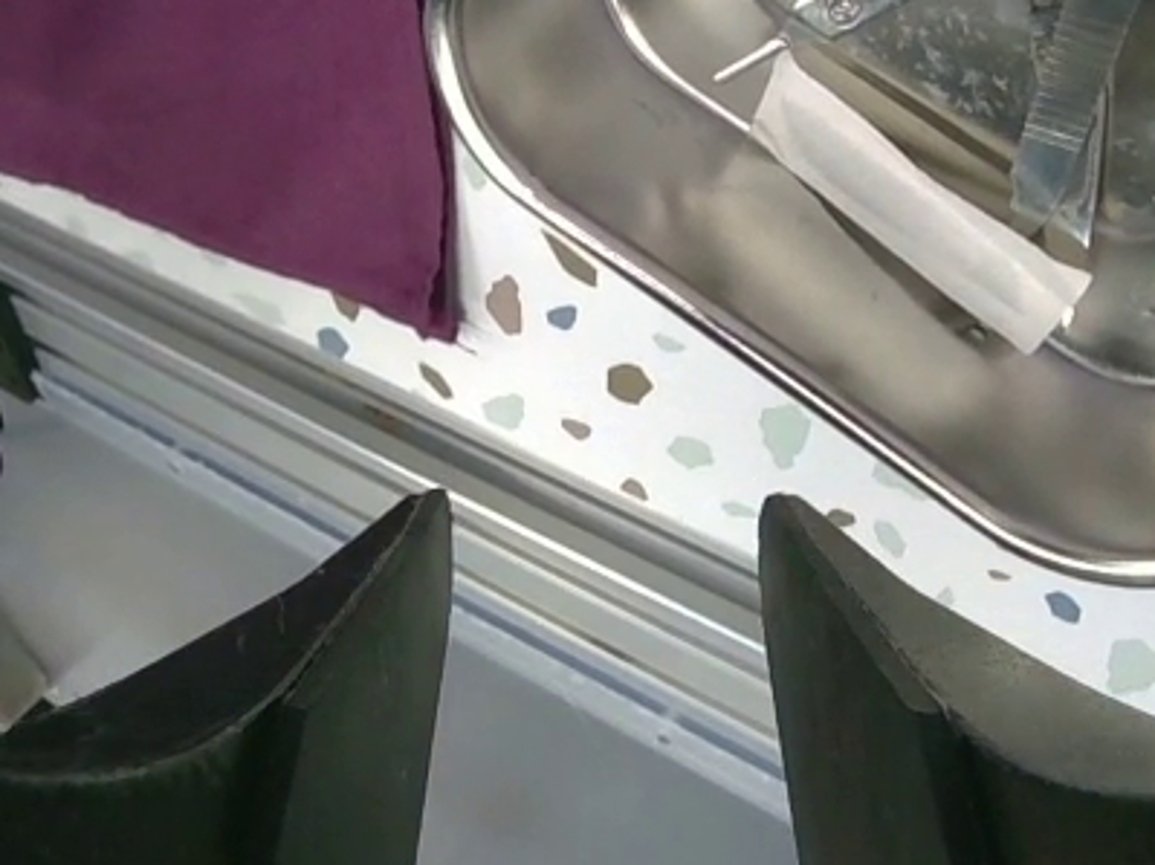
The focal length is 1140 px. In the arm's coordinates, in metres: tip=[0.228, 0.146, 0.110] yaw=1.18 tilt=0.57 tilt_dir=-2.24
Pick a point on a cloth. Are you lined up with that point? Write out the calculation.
Cloth: pixel (169, 27)
Where the gripper would land: (883, 175)
Error right in the picture ≈ -0.200 m
Error up in the picture ≈ -0.020 m, ignoring height (the point only appears above the landing spot because of the viewpoint)
Picture right, in the arm's axes = (cos(yaw), sin(yaw)) = (cos(1.18), sin(1.18)) = (0.381, 0.925)
Picture up, in the arm's axes = (-sin(yaw), cos(yaw)) = (-0.925, 0.381)
Move = error right * picture right + error up * picture up = -0.200 * (0.381, 0.925) + (-0.020) * (-0.925, 0.381) = (-0.058, -0.193) m
Goal = tip + move = (0.228, 0.146) + (-0.058, -0.193) = (0.170, -0.047) m
Length of the move = sqrt((-0.058)^2 + (-0.193)^2) = 0.202 m
Lined up (within 0.02 m)? 0.202 >= 0.02, so no
